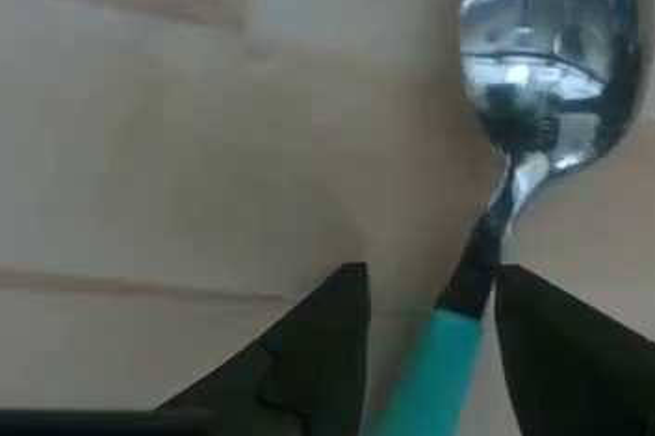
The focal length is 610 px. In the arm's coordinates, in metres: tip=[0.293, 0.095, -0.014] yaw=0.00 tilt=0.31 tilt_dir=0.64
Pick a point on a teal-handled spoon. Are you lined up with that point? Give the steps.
Teal-handled spoon: at (553, 13)
Where the gripper would land: (431, 287)
Gap right in the image: about 0.013 m
Gap up in the image: about 0.047 m
Image right, in the arm's axes = (cos(yaw), sin(yaw)) = (cos(0.00), sin(0.00)) = (1.000, 0.000)
Image up, in the arm's axes = (-sin(yaw), cos(yaw)) = (0.000, 1.000)
Move = gap right * image right + gap up * image up = 0.013 * (1.000, 0.000) + 0.047 * (0.000, 1.000) = (0.013, 0.047) m
New position = tip + move = (0.293, 0.095) + (0.013, 0.047) = (0.306, 0.142) m
Distance to move = sqrt(0.013^2 + 0.047^2) = 0.049 m
Lined up (within 0.02 m)? 0.049 >= 0.02, so no
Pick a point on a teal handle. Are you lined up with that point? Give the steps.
Teal handle: at (416, 401)
Where the gripper would land: (431, 287)
Gap right in the image: about -0.007 m
Gap up in the image: about -0.015 m
Image right, in the arm's axes = (cos(yaw), sin(yaw)) = (cos(0.00), sin(0.00)) = (1.000, 0.000)
Image up, in the arm's axes = (-sin(yaw), cos(yaw)) = (0.000, 1.000)
Move = gap right * image right + gap up * image up = -0.007 * (1.000, 0.000) + (-0.015) * (0.000, 1.000) = (-0.007, -0.015) m
New position = tip + move = (0.293, 0.095) + (-0.007, -0.015) = (0.286, 0.080) m
Distance to move = sqrt((-0.007)^2 + (-0.015)^2) = 0.017 m
Lined up (within 0.02 m)? 0.017 < 0.02, so yes
